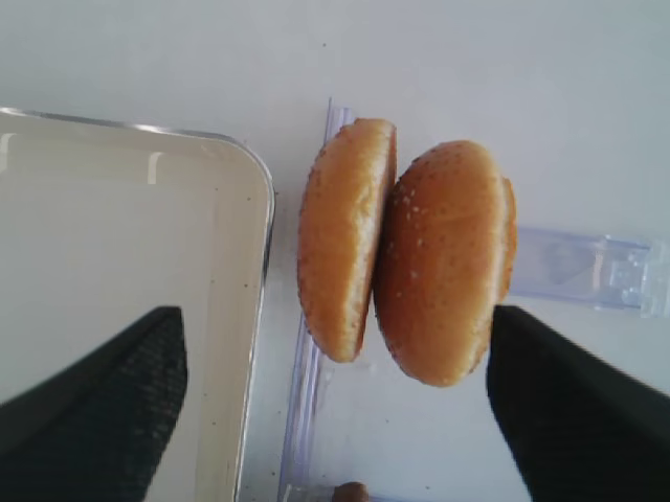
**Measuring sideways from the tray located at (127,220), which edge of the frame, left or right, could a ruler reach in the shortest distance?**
left

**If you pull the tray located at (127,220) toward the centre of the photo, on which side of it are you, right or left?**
right

